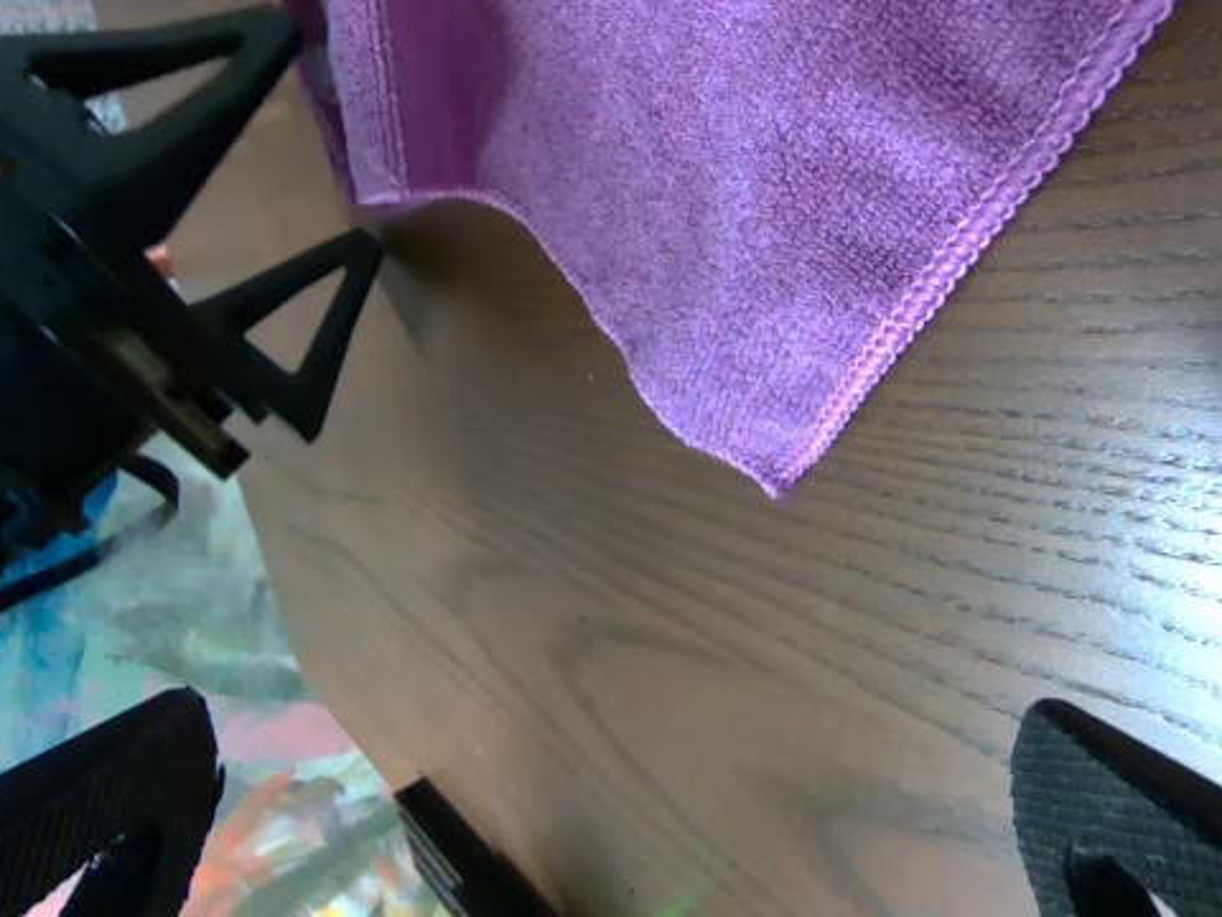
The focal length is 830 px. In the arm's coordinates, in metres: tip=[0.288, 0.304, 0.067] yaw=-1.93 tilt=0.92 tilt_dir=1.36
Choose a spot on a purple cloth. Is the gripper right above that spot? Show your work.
Purple cloth: at (762, 161)
Going straight down, the gripper lands at: (981, 522)
Error right in the image: about -0.052 m
Error up in the image: about 0.049 m
Image right, in the arm's axes = (cos(yaw), sin(yaw)) = (cos(-1.93), sin(-1.93)) = (-0.352, -0.936)
Image up, in the arm's axes = (-sin(yaw), cos(yaw)) = (0.936, -0.352)
Move = error right * image right + error up * image up = -0.052 * (-0.352, -0.936) + 0.049 * (0.936, -0.352) = (0.064, 0.031) m
Goal = tip + move = (0.288, 0.304) + (0.064, 0.031) = (0.352, 0.335) m
Distance to move = sqrt(0.064^2 + 0.031^2) = 0.071 m
Lined up (within 0.02 m)? 0.071 >= 0.02, so no
